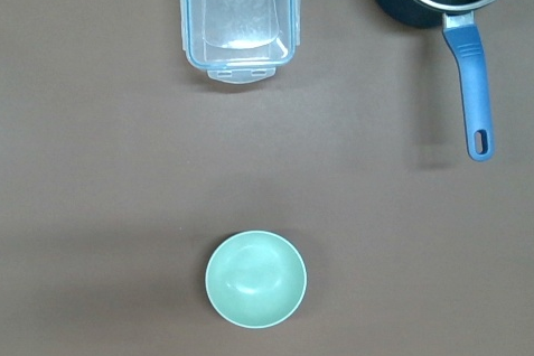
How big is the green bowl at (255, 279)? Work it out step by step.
Physical span: about 13.9 cm
Edge pixels: (205, 279), (306, 279)
Span in pixels = 306 - 205 = 101 px
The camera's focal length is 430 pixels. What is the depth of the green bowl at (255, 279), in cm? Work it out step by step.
Depth = focal length * physical span / span in pixels = 430 * 13.9 / 101 = 59.2 cm
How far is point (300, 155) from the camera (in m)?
0.604
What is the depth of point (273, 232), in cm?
62.1
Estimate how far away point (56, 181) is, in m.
0.610
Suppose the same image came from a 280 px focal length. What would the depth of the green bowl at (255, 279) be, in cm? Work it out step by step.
Depth = focal length * physical span / span in pixels = 280 * 13.9 / 101 = 38.5 cm
